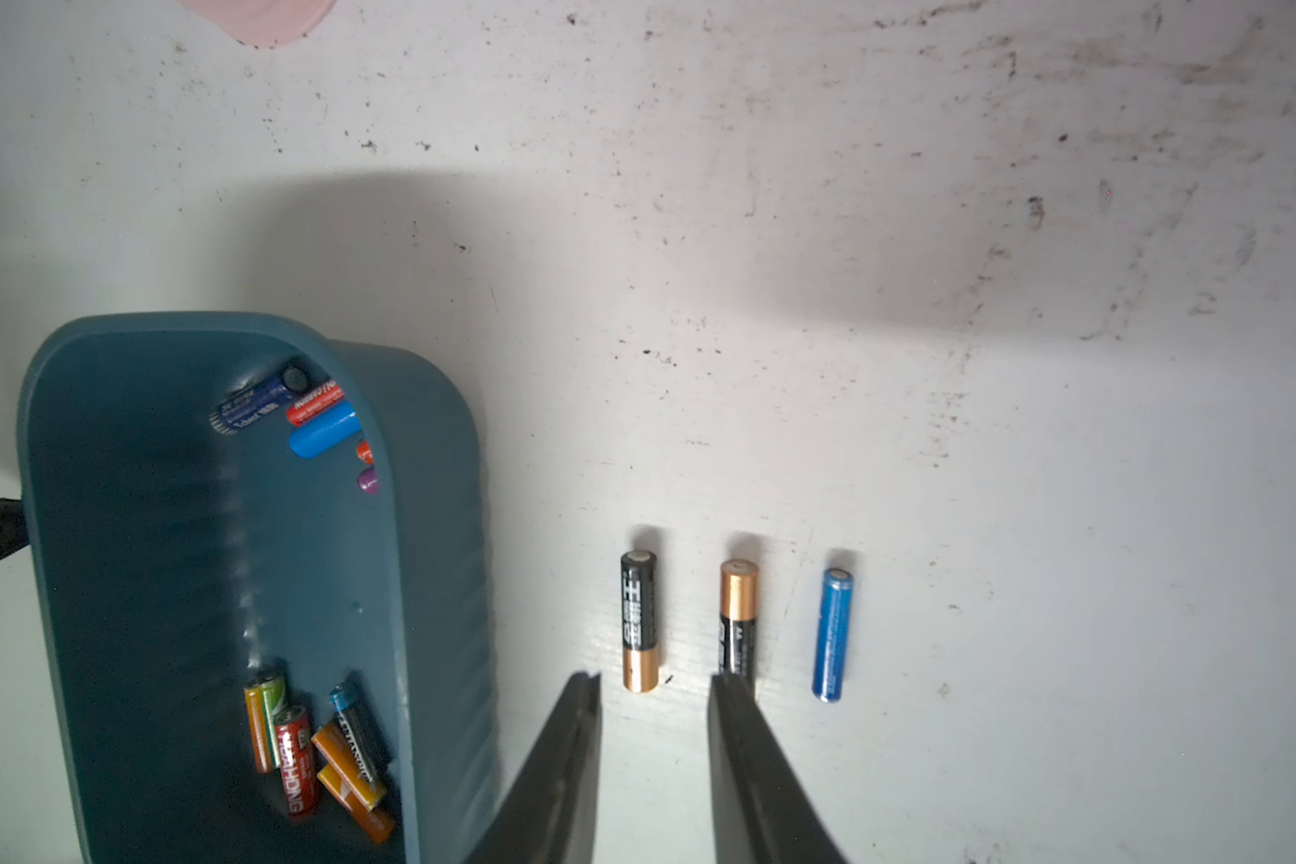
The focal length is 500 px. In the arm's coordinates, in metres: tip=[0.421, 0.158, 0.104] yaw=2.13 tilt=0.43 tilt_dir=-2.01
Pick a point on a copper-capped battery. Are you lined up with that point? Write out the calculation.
Copper-capped battery: pixel (737, 572)
Where the gripper would land: (706, 533)
Error right in the image ~ 0.013 m
Error up in the image ~ -0.009 m
Image right, in the arm's axes = (cos(yaw), sin(yaw)) = (cos(2.13), sin(2.13)) = (-0.531, 0.848)
Image up, in the arm's axes = (-sin(yaw), cos(yaw)) = (-0.848, -0.531)
Move = error right * image right + error up * image up = 0.013 * (-0.531, 0.848) + (-0.009) * (-0.848, -0.531) = (0.001, 0.016) m
Target = tip + move = (0.421, 0.158) + (0.001, 0.016) = (0.422, 0.174) m
Distance to move = sqrt(0.001**2 + 0.016**2) = 0.016 m
Lined up (within 0.02 m)? 0.016 < 0.02, so yes
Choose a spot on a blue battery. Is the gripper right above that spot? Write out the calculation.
Blue battery: pixel (835, 606)
Where the gripper would land: (706, 533)
Error right in the image ~ 0.046 m
Error up in the image ~ -0.017 m
Image right, in the arm's axes = (cos(yaw), sin(yaw)) = (cos(2.13), sin(2.13)) = (-0.531, 0.848)
Image up, in the arm's axes = (-sin(yaw), cos(yaw)) = (-0.848, -0.531)
Move = error right * image right + error up * image up = 0.046 * (-0.531, 0.848) + (-0.017) * (-0.848, -0.531) = (-0.010, 0.048) m
Target = tip + move = (0.421, 0.158) + (-0.010, 0.048) = (0.411, 0.206) m
Distance to move = sqrt((-0.010)**2 + 0.048**2) = 0.049 m
Lined up (within 0.02 m)? 0.049 >= 0.02, so no
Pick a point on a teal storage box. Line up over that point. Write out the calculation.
Teal storage box: pixel (219, 554)
Where the gripper would land: (706, 533)
Error right in the image ~ -0.232 m
Error up in the image ~ -0.027 m
Image right, in the arm's axes = (cos(yaw), sin(yaw)) = (cos(2.13), sin(2.13)) = (-0.531, 0.848)
Image up, in the arm's axes = (-sin(yaw), cos(yaw)) = (-0.848, -0.531)
Move = error right * image right + error up * image up = -0.232 * (-0.531, 0.848) + (-0.027) * (-0.848, -0.531) = (0.146, -0.182) m
Target = tip + move = (0.421, 0.158) + (0.146, -0.182) = (0.567, -0.024) m
Distance to move = sqrt(0.146**2 + (-0.182)**2) = 0.233 m
Lined up before the move (within 0.02 m)? 0.233 >= 0.02, so no
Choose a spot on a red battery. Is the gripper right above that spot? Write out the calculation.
Red battery: pixel (292, 723)
Where the gripper would land: (706, 533)
Error right in the image ~ -0.194 m
Error up in the image ~ -0.101 m
Image right, in the arm's axes = (cos(yaw), sin(yaw)) = (cos(2.13), sin(2.13)) = (-0.531, 0.848)
Image up, in the arm's axes = (-sin(yaw), cos(yaw)) = (-0.848, -0.531)
Move = error right * image right + error up * image up = -0.194 * (-0.531, 0.848) + (-0.101) * (-0.848, -0.531) = (0.189, -0.111) m
Target = tip + move = (0.421, 0.158) + (0.189, -0.111) = (0.610, 0.047) m
Distance to move = sqrt(0.189**2 + (-0.111)**2) = 0.219 m
Lined up (within 0.02 m)? 0.219 >= 0.02, so no
